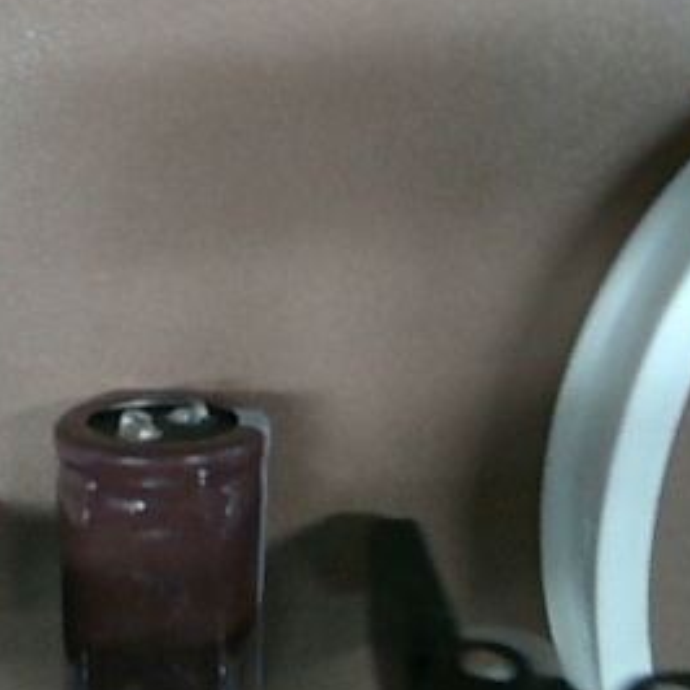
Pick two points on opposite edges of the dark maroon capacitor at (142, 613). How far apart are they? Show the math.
Actual size ~ 2.6 cm
Endpoints: (66, 613), (258, 613)
Size in pixels = 258 - 66 = 192 px
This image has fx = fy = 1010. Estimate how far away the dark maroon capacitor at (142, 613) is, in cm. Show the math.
Depth = focal length * actual size / size in pixels = 1010 * 2.6 / 192 = 13.7 cm
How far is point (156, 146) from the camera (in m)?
0.152
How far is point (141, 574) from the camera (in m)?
0.129
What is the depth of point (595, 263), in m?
0.154
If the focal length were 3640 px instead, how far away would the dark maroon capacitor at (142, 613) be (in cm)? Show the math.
Depth = focal length * actual size / size in pixels = 3640 * 2.6 / 192 = 49.3 cm
